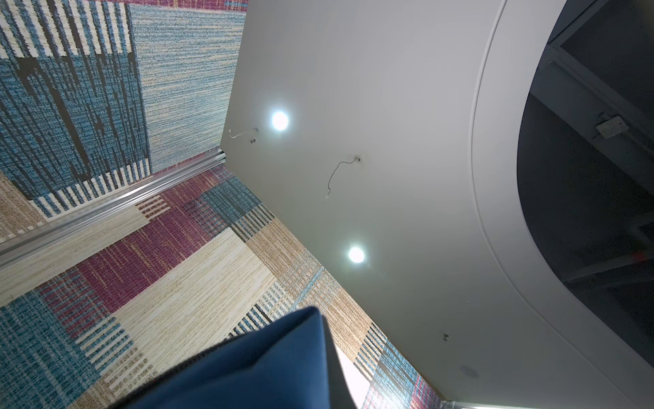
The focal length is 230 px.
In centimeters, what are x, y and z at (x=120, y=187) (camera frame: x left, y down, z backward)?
(48.2, -2.3, -57.2)

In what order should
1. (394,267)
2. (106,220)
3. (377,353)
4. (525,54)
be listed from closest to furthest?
(106,220)
(377,353)
(525,54)
(394,267)

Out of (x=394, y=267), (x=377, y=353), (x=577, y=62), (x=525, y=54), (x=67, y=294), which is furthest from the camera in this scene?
(x=394, y=267)

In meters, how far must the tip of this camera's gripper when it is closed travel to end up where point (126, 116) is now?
0.550

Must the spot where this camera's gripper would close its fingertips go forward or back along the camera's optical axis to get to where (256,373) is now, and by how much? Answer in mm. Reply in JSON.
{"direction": "back", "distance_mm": 27}

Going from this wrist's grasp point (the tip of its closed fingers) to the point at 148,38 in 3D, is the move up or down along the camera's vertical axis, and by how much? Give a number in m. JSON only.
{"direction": "up", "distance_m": 0.300}

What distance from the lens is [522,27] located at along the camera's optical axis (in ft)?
3.309

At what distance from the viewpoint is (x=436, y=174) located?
150.1cm

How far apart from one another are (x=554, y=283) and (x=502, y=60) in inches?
50.26

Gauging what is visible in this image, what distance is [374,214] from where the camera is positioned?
1.939 metres

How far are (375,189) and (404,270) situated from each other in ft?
2.485

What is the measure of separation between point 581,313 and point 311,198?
6.553ft

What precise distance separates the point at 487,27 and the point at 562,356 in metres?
2.032

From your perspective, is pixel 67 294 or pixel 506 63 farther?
pixel 506 63

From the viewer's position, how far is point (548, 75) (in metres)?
1.326

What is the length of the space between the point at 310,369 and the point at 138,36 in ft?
1.660

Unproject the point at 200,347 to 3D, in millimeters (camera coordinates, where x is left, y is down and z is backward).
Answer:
(250, 308, -504)

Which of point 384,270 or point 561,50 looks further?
point 384,270

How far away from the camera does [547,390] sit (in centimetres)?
175.8

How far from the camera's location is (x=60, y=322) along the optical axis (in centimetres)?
44.2

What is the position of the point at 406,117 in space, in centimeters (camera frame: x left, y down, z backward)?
(-58.2, -47.5, -145.2)

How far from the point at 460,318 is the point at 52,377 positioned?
92.55 inches

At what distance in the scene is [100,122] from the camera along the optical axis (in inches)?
16.69

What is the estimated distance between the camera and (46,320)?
1.431ft

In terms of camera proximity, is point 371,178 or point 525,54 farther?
point 371,178

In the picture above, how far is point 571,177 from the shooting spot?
1.448 meters

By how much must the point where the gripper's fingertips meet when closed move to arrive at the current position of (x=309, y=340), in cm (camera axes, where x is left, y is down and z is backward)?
(0.1, -0.5, 1.5)
